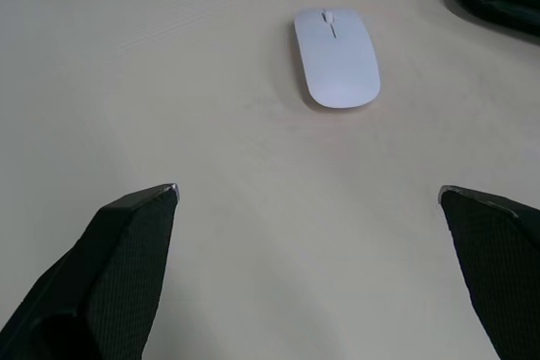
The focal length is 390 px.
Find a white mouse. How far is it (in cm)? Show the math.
Pixel: (341, 64)
Edges: (303, 64), (373, 49)
Span in pixels = sqrt((373 - 303)**2 + (64 - 49)**2) = 72 px
Physical span ~ 5.5 cm
Depth = focal length * physical span / span in pixels = 390 * 5.5 / 72 = 29.8 cm
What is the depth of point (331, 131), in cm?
25.9
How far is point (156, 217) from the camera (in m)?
0.086
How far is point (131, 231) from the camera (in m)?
0.072
